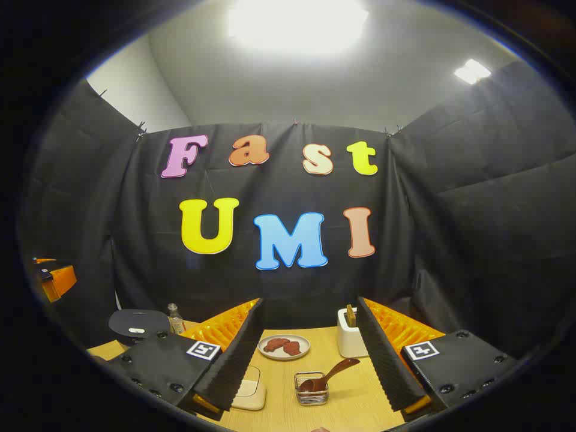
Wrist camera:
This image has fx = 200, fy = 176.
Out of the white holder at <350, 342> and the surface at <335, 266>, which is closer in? The white holder at <350, 342>.
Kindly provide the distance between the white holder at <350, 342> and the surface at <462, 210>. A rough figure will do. 83 cm.
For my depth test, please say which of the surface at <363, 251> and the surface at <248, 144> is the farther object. The surface at <248, 144>.
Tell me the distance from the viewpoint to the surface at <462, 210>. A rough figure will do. 64 cm.
